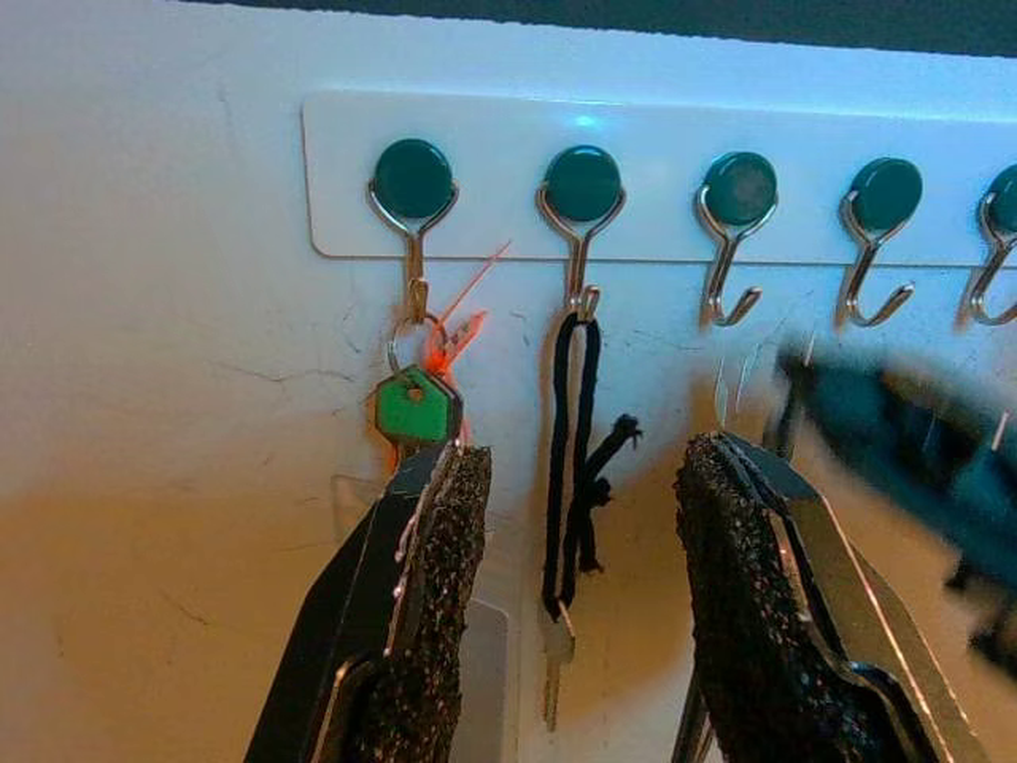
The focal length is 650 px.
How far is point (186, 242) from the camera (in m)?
0.120
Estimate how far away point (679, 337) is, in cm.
14.0
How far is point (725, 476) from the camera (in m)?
0.093
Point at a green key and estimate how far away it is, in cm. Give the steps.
Position in the image: (418, 412)
Edges: (378, 428), (453, 390)
Apparent size = √((453 − 378)² + (428 − 390)²) = 84 px
Physical size ≈ 1.7 cm
Distance from the camera = focal length × physical size / apparent size = 650 × 1.7 / 84 = 13.2 cm
